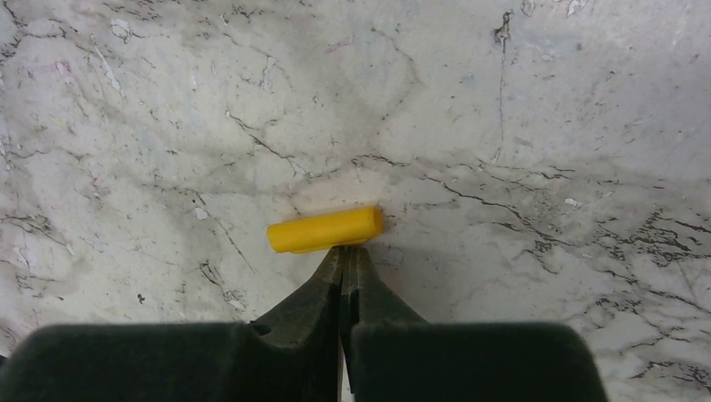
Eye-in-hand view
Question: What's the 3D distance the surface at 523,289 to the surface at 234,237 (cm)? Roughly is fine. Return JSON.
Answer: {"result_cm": 12}

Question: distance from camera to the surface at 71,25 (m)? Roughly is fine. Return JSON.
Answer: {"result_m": 0.15}

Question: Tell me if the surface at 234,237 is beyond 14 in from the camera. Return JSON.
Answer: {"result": false}

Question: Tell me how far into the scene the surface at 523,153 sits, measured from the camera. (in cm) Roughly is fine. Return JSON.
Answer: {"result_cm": 12}

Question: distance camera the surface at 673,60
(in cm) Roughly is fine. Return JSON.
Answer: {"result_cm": 10}

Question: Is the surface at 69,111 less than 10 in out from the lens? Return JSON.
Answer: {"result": true}

